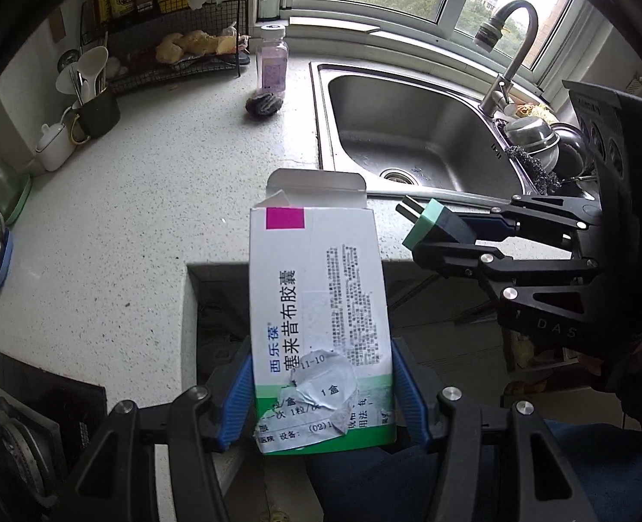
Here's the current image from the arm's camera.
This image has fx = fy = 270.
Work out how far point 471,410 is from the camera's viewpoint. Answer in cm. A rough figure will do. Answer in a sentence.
Point 471,410 is at a depth of 6 centimetres.

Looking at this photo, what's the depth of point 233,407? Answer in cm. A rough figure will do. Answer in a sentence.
From the lens, point 233,407 is about 7 centimetres away.

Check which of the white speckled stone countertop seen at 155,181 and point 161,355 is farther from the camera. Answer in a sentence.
In terms of distance to the camera, between the white speckled stone countertop seen at 155,181 and point 161,355 the larger belongs to the white speckled stone countertop seen at 155,181.

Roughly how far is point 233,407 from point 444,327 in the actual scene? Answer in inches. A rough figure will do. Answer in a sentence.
Point 233,407 and point 444,327 are 48 inches apart.

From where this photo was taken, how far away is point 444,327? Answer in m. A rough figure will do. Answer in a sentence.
The camera sees point 444,327 at a depth of 1.09 metres.

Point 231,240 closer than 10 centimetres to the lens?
nope

